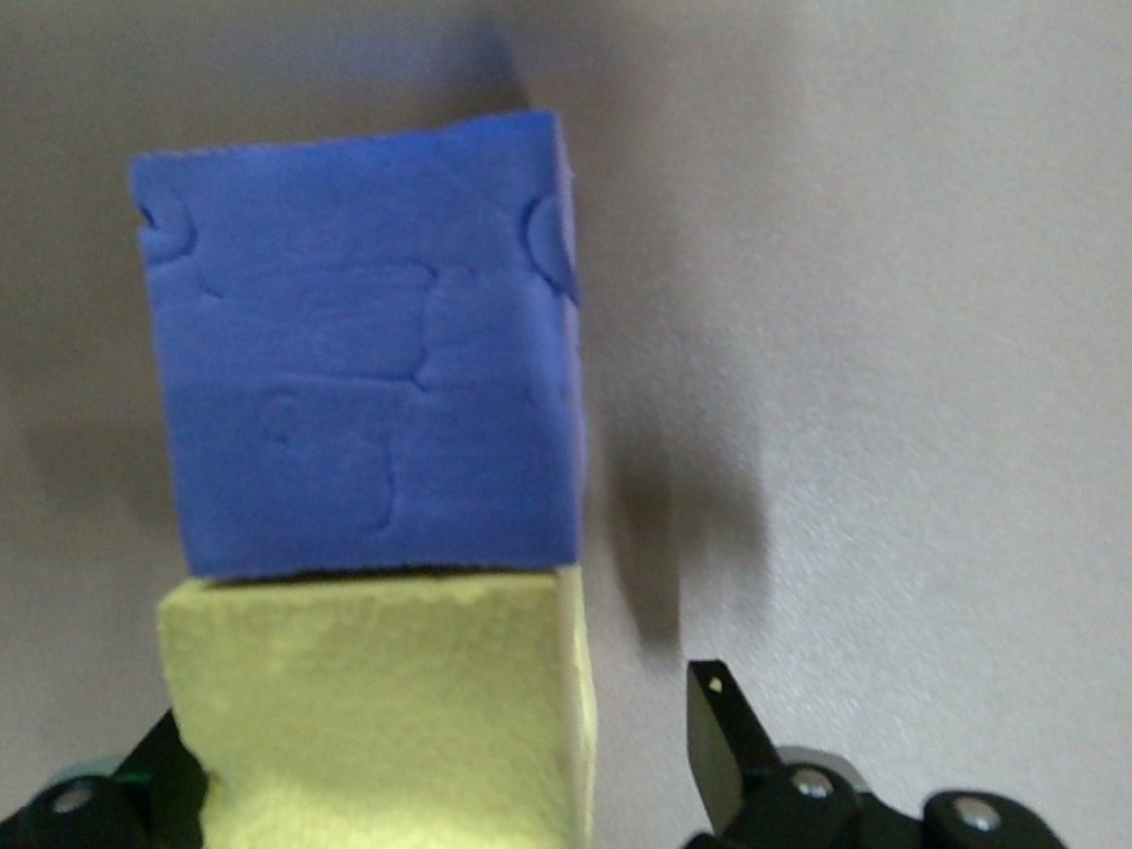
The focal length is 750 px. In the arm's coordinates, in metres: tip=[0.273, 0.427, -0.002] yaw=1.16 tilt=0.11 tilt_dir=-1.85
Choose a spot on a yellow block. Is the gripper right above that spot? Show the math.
Yellow block: pixel (382, 716)
Going straight down, the gripper lands at: (468, 671)
Offset right in the picture: about -0.003 m
Offset up in the picture: about 0.022 m, after correcting for the viewing angle (in raw pixels, the point is below the landing spot)
Picture right, in the arm's axes = (cos(yaw), sin(yaw)) = (cos(1.16), sin(1.16)) = (0.399, 0.917)
Picture up, in the arm's axes = (-sin(yaw), cos(yaw)) = (-0.917, 0.399)
Move = offset right * picture right + offset up * picture up = -0.003 * (0.399, 0.917) + 0.022 * (-0.917, 0.399) = (-0.021, 0.006) m
Goal = tip + move = (0.273, 0.427) + (-0.021, 0.006) = (0.252, 0.433) m
Distance to move = sqrt((-0.021)^2 + 0.006^2) = 0.022 m
Lined up (within 0.02 m)? 0.022 >= 0.02, so no
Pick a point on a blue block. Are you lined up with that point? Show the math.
Blue block: pixel (364, 298)
Going straight down, the gripper lands at: (468, 671)
Offset right in the picture: about -0.004 m
Offset up in the picture: about 0.081 m
Picture right, in the arm's axes = (cos(yaw), sin(yaw)) = (cos(1.16), sin(1.16)) = (0.399, 0.917)
Picture up, in the arm's axes = (-sin(yaw), cos(yaw)) = (-0.917, 0.399)
Move = offset right * picture right + offset up * picture up = -0.004 * (0.399, 0.917) + 0.081 * (-0.917, 0.399) = (-0.076, 0.029) m
Goal = tip + move = (0.273, 0.427) + (-0.076, 0.029) = (0.197, 0.456) m
Distance to move = sqrt((-0.076)^2 + 0.029^2) = 0.081 m
Lined up (within 0.02 m)? 0.081 >= 0.02, so no
